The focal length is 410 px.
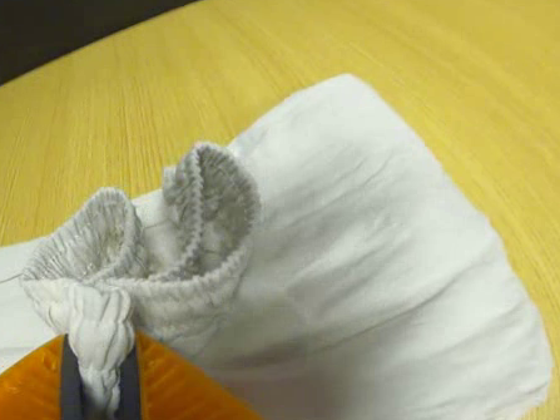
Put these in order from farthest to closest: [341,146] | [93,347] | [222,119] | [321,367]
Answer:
[222,119] → [341,146] → [321,367] → [93,347]

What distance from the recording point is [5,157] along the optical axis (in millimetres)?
331

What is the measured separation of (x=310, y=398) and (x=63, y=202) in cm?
25.0

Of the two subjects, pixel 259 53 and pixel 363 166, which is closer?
pixel 363 166

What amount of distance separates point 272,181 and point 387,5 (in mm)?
317

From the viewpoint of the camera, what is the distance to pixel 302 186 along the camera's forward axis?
204 millimetres

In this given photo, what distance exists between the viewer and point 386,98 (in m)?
0.295

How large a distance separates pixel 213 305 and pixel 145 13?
0.477 m

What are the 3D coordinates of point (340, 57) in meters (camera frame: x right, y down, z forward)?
(0.065, -0.147, 0.340)

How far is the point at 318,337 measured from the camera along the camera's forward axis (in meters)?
0.161

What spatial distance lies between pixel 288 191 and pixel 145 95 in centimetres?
23.1

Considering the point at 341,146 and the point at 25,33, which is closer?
the point at 341,146

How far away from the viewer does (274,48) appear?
36.8 cm

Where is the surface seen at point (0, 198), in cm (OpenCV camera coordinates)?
(-24.5, -0.7, 29.3)

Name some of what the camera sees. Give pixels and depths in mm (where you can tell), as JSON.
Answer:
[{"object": "tabletop", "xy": [535, 69]}, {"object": "white trousers", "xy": [372, 257], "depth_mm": 176}, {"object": "gathered elastic waist", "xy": [159, 243]}]

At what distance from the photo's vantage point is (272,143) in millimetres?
222

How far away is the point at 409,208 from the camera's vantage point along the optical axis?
185 millimetres

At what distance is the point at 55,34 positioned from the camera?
16.27 inches
